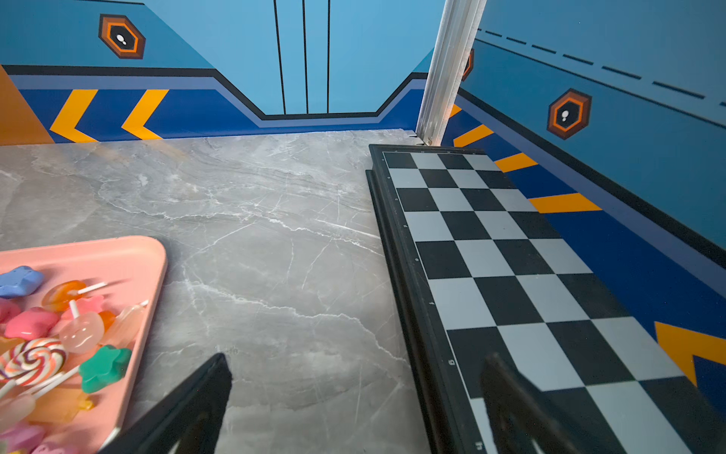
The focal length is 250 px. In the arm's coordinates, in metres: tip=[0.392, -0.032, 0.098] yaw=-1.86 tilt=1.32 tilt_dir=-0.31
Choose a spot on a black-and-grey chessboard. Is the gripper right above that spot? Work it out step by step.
Black-and-grey chessboard: at (510, 255)
Where the gripper would land: (345, 428)
Error right in the picture: about 0.133 m
Error up in the picture: about 0.104 m
Picture right, in the arm's axes = (cos(yaw), sin(yaw)) = (cos(-1.86), sin(-1.86)) = (-0.285, -0.958)
Picture up, in the arm's axes = (-sin(yaw), cos(yaw)) = (0.958, -0.285)
Move = error right * picture right + error up * picture up = 0.133 * (-0.285, -0.958) + 0.104 * (0.958, -0.285) = (0.062, -0.157) m
New position = tip + move = (0.392, -0.032) + (0.062, -0.157) = (0.454, -0.189) m
Length of the move = sqrt(0.062^2 + (-0.157)^2) = 0.169 m
Lined up (within 0.02 m)? 0.169 >= 0.02, so no
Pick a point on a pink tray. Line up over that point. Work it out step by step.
Pink tray: at (130, 255)
Where the gripper would land: (345, 428)
Error right in the picture: about -0.188 m
Error up in the picture: about 0.106 m
Picture right, in the arm's axes = (cos(yaw), sin(yaw)) = (cos(-1.86), sin(-1.86)) = (-0.285, -0.958)
Picture up, in the arm's axes = (-sin(yaw), cos(yaw)) = (0.958, -0.285)
Move = error right * picture right + error up * picture up = -0.188 * (-0.285, -0.958) + 0.106 * (0.958, -0.285) = (0.155, 0.150) m
New position = tip + move = (0.392, -0.032) + (0.155, 0.150) = (0.547, 0.118) m
Length of the move = sqrt(0.155^2 + 0.150^2) = 0.216 m
Lined up before moving (within 0.02 m)? 0.216 >= 0.02, so no
